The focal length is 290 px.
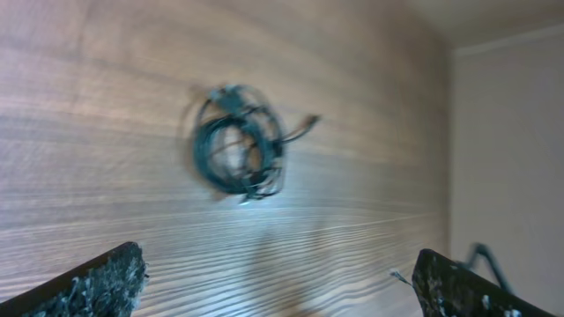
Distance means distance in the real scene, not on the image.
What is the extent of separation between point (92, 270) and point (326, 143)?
0.404 metres

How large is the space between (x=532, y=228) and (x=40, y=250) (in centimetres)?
100.3

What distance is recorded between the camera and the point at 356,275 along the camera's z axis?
0.512 metres

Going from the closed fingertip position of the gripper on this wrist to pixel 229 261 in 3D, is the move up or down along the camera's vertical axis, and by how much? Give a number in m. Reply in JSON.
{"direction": "down", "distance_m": 0.085}

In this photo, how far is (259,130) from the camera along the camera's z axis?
356 millimetres

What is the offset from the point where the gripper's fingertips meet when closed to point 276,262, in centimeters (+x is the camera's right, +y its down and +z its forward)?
(-0.7, 10.4, 28.5)

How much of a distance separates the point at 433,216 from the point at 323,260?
46.8 centimetres

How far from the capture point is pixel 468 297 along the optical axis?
6.9 cm

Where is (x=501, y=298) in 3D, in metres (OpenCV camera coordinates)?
(0.048, 0.031, 0.062)

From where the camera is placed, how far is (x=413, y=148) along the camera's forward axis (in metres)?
0.684

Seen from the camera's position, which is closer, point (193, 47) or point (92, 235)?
point (92, 235)

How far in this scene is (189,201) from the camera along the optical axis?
0.298m

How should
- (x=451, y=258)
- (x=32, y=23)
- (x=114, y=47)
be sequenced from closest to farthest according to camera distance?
1. (x=32, y=23)
2. (x=114, y=47)
3. (x=451, y=258)

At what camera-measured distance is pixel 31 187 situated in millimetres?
212

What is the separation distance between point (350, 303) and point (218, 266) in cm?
29.2

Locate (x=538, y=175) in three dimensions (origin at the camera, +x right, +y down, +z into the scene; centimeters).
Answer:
(67.3, 4.3, 74.5)

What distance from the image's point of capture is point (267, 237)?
14.59 inches

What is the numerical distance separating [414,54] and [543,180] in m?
0.477

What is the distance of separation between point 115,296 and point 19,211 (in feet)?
0.631

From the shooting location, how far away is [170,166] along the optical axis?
28.4 cm

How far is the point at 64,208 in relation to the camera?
0.226 metres

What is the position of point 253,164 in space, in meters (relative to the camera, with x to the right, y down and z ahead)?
(-0.036, 0.006, 0.354)

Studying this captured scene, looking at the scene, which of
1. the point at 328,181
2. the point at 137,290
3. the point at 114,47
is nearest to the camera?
the point at 137,290

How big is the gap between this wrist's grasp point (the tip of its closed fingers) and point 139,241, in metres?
0.219

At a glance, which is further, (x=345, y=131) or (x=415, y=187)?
(x=415, y=187)

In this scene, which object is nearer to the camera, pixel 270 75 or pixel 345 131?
pixel 270 75

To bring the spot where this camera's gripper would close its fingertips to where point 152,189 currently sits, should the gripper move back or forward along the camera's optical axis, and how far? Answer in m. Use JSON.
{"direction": "forward", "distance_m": 0.177}
